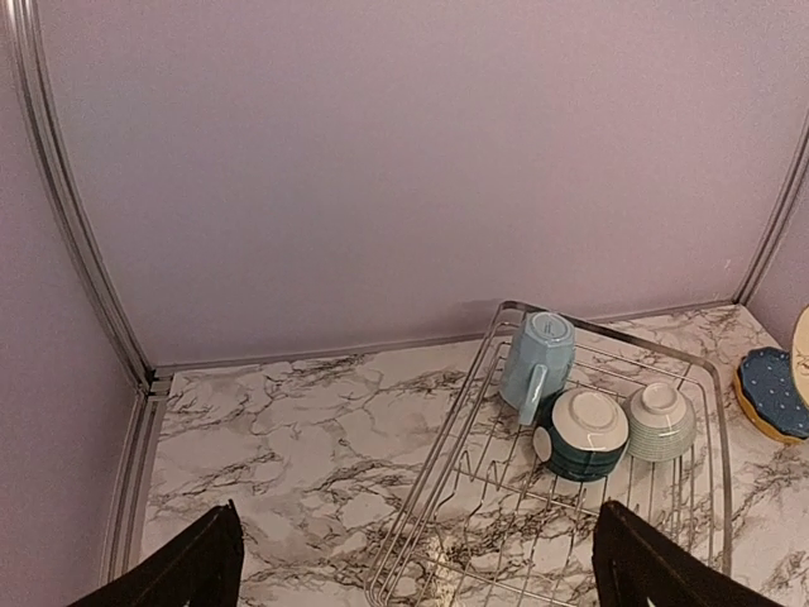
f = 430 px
Which way should the camera turn, right or left, for the pale blue mug to leave the frame before whatever is at the centre of the current view does?
[A] left
[B] right
[A] left
Within the frame, could more equal-width items be lined up side by side to the right of the pale blue mug than to its left?
[A] yes
[B] no
[B] no
